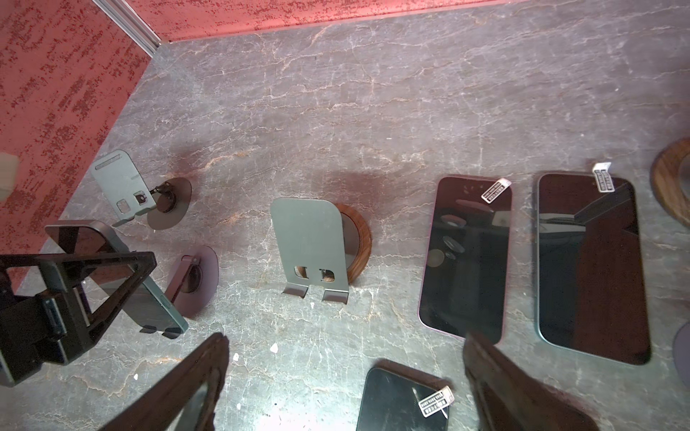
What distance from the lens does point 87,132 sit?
0.529 m

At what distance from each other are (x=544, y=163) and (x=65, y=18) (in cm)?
84.3

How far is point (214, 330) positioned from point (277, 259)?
0.356 feet

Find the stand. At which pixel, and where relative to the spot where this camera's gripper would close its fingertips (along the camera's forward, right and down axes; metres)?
(198, 275), offset (0.226, -0.187, 0.032)

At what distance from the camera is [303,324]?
265mm

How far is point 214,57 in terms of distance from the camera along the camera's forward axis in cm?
49.0

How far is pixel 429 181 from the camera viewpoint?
0.917 feet

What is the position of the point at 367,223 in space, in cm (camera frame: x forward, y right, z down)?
(28.3, 3.1, 1.5)

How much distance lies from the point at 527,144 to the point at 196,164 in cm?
45.9

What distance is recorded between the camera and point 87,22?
0.505m

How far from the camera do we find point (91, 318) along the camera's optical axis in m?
0.175

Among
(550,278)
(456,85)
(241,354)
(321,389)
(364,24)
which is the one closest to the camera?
(550,278)

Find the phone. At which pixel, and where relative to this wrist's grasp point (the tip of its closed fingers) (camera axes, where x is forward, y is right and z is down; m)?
(150, 299), offset (0.148, -0.190, 0.034)

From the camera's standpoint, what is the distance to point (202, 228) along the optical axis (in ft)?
1.148

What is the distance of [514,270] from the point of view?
22.7 cm

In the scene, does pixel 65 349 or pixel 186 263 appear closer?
pixel 65 349

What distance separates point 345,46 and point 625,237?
0.403m

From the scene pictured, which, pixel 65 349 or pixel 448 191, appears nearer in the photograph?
pixel 65 349

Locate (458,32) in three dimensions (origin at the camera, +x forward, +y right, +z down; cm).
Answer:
(33.9, 16.4, -23.1)
